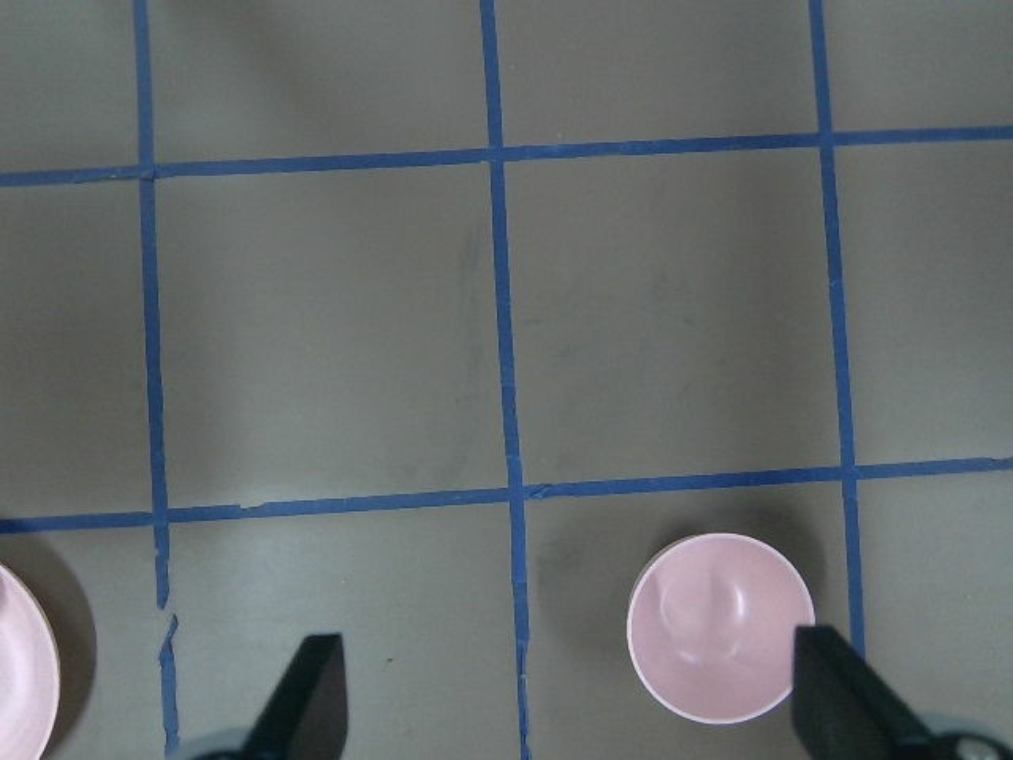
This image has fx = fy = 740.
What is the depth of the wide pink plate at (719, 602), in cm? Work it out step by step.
Real size ≈ 11.9 cm
Edge pixels: (686, 715), (747, 537)
Size in the image = sqrt((747 - 686)^2 + (715 - 537)^2) = 188 px
Depth = focal length * real size / size in the image = 740 * 11.9 / 188 = 46.8 cm
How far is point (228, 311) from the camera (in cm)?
50.3
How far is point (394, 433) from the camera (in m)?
0.506
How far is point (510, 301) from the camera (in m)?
0.510
